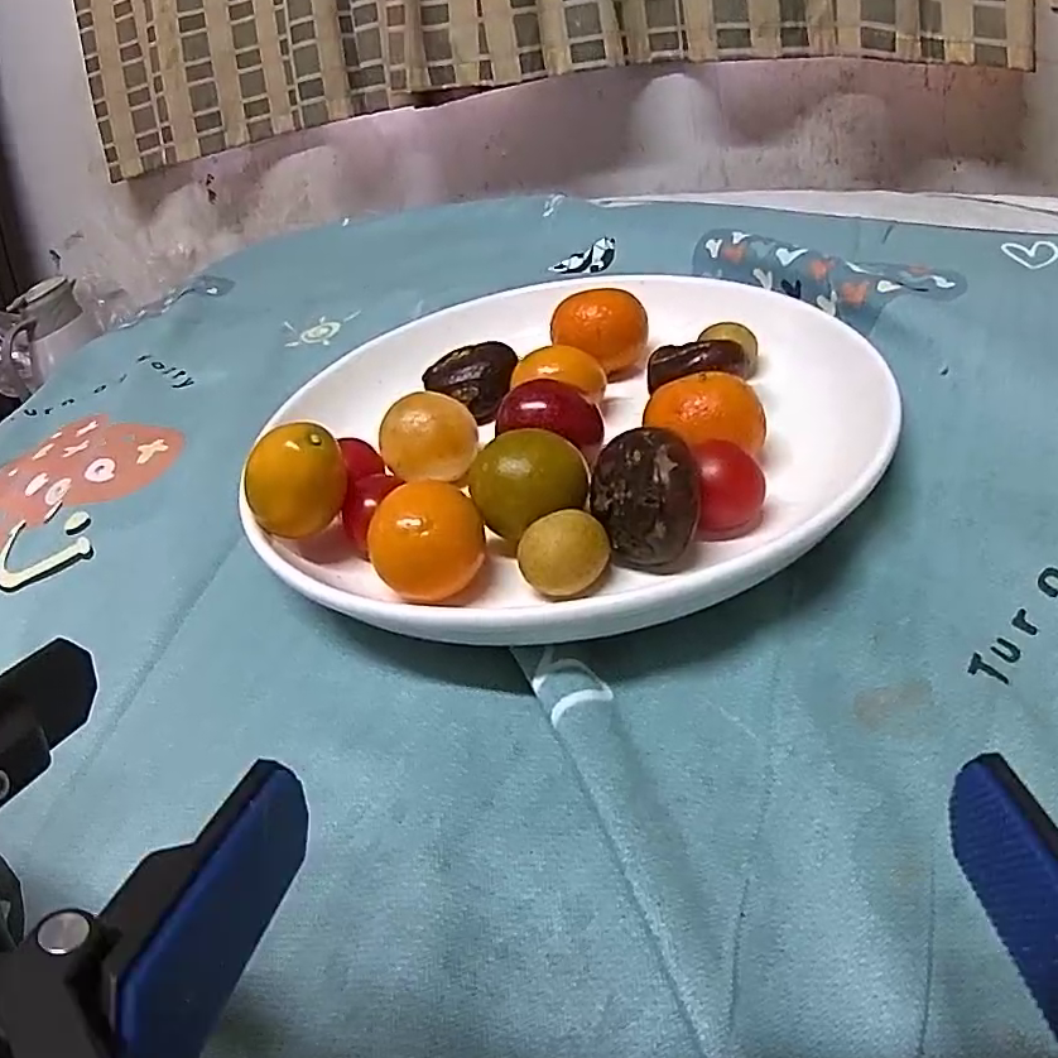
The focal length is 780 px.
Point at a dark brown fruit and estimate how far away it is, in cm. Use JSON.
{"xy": [647, 480], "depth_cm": 23.4}
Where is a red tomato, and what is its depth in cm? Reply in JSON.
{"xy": [731, 480], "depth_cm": 24.8}
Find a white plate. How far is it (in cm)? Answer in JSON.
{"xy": [822, 383], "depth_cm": 31.4}
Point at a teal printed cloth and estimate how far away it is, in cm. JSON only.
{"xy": [626, 1004], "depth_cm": 14.5}
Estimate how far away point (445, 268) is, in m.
0.527
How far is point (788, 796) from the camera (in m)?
0.185
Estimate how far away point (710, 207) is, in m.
0.572
